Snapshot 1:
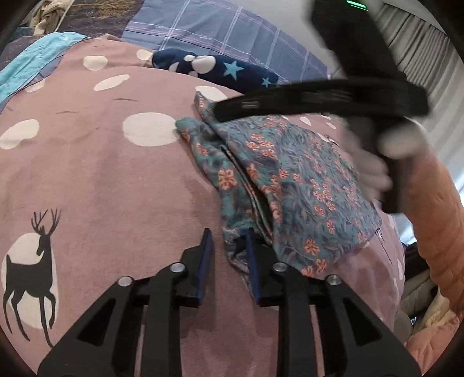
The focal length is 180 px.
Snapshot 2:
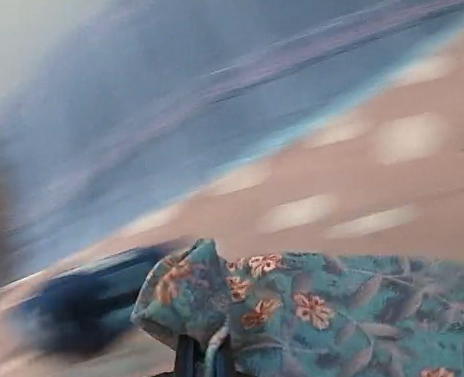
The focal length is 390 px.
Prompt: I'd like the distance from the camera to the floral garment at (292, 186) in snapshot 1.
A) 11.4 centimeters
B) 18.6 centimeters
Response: B

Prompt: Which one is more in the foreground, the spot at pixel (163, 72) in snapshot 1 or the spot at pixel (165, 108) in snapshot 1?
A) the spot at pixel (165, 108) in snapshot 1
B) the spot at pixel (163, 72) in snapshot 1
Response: A

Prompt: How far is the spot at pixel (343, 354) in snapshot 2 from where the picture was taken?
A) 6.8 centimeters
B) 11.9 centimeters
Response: B

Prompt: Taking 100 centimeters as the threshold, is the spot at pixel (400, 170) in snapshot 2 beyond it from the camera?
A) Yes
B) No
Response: B

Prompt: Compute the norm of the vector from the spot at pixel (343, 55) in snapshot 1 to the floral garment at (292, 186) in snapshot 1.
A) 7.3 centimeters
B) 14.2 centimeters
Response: B

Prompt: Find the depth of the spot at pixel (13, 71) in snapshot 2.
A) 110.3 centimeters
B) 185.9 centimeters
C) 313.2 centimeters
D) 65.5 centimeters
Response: A

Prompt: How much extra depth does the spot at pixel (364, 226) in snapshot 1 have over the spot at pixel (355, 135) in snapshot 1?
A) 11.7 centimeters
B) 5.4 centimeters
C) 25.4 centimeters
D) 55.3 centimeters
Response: A

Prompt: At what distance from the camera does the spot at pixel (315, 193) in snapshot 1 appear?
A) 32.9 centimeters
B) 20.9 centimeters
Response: B

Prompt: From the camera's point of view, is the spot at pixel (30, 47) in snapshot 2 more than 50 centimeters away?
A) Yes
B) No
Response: A

